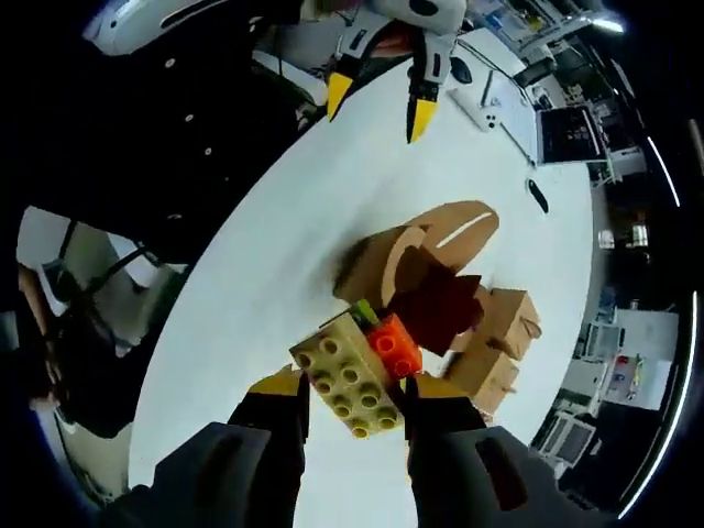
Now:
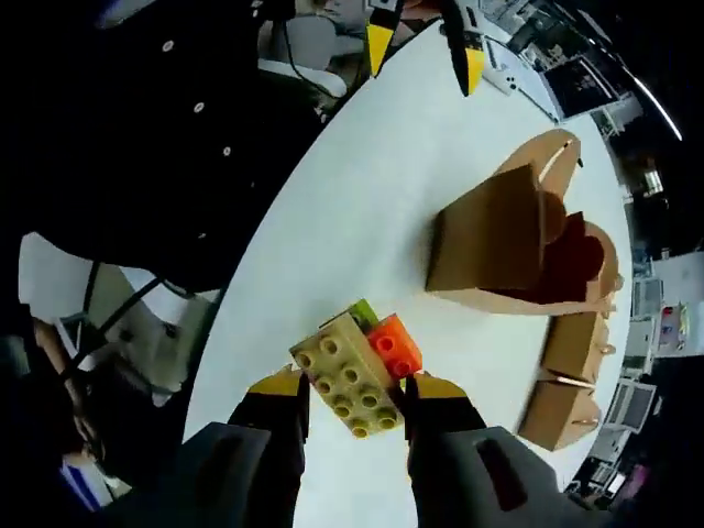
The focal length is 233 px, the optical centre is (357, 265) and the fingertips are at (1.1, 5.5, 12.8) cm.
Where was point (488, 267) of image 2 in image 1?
[378, 296]
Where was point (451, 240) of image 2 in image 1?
[362, 266]
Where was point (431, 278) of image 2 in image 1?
[341, 291]
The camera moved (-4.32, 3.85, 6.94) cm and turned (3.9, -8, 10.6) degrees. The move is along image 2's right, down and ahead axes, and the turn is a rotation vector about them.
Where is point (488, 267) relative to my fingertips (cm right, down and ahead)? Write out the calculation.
Match in image 1: (378, 296)
Lens distortion: too large to triangulate
Estimated depth ~ 14.5 cm
Right of the camera ~ 9.3 cm
Down from the camera ~ 0.2 cm
From the fingertips = (right, down, depth) - fingertips = (9.3, 0.2, 14.5) - (1.1, 5.5, 12.8) = (8.2, -5.3, 1.7) cm
If I closed now, would that point be between the fingertips? no
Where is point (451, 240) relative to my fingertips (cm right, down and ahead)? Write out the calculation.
Match in image 1: (362, 266)
Lens distortion: too large to triangulate
Estimated depth ~ 20.4 cm
Right of the camera ~ 8.8 cm
Down from the camera ~ -2.4 cm
From the fingertips = (right, down, depth) - fingertips = (8.8, -2.4, 20.4) - (1.1, 5.5, 12.8) = (7.7, -7.9, 7.6) cm
If I closed now, would that point be between the fingertips? no
